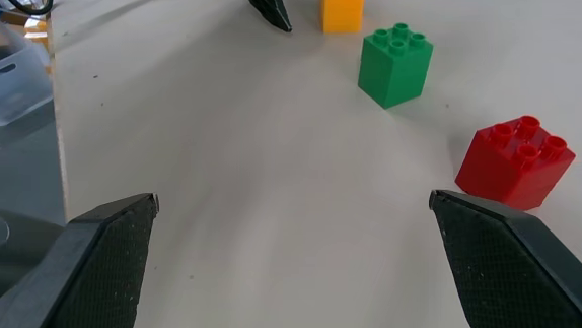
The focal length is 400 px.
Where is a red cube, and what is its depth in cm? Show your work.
Location: (515, 161)
Endpoints: (474, 136), (550, 191)
Size in the image = sqrt((550 - 474)**2 + (191 - 136)**2) = 94 px
Actual size ~ 4.5 cm
Depth = focal length * actual size / size in the image = 400 * 4.5 / 94 = 19.1 cm
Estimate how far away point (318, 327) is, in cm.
16.9
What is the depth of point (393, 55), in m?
0.245
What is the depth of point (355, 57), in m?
0.309
